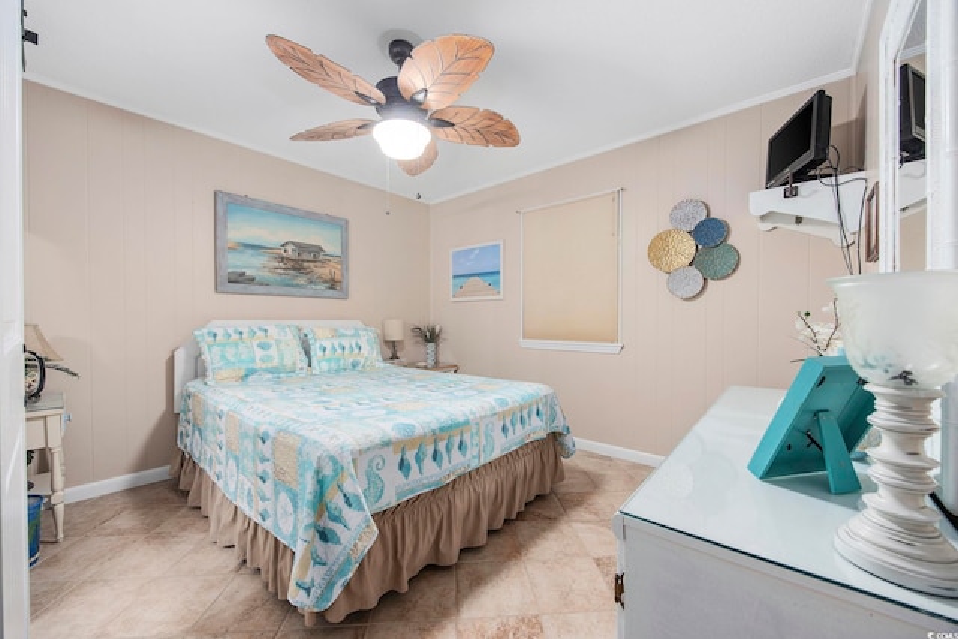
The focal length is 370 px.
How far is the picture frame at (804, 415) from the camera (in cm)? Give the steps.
Edge pixels: (825, 356), (802, 475)
Actual size ≈ 25.8 cm
Size in the image = √((825 - 802)² + (475 - 356)²) = 121 px
Depth = focal length · actual size / size in the image = 370 · 25.8 / 121 = 78.9 cm
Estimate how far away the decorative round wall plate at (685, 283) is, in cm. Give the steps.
Edge pixels: (666, 283), (705, 283)
Actual size ≈ 28.0 cm
Size in the image = 705 - 666 = 39 px
Depth = focal length · actual size / size in the image = 370 · 28.0 / 39 = 265.6 cm
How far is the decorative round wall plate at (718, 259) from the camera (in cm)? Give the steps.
Edge pixels: (692, 262), (740, 261)
Actual size ≈ 32.9 cm
Size in the image = √((740 - 692)² + (262 - 261)²) = 48 px
Depth = focal length · actual size / size in the image = 370 · 32.9 / 48 = 253.6 cm
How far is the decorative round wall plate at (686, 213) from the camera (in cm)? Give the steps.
Edge pixels: (668, 215), (708, 215)
Actual size ≈ 28.6 cm
Size in the image = 708 - 668 = 40 px
Depth = focal length · actual size / size in the image = 370 · 28.6 / 40 = 264.6 cm
